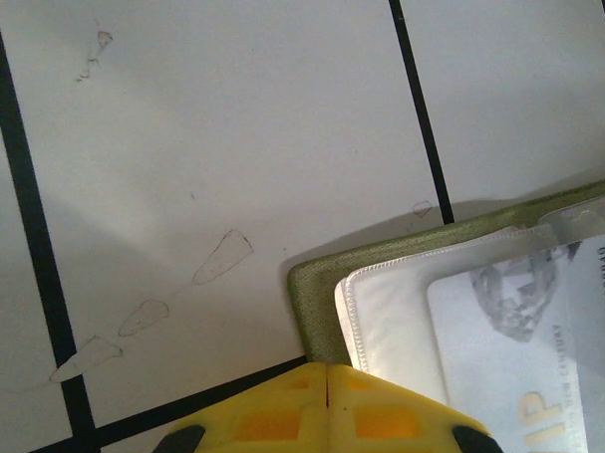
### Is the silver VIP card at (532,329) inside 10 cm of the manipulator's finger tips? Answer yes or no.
Yes

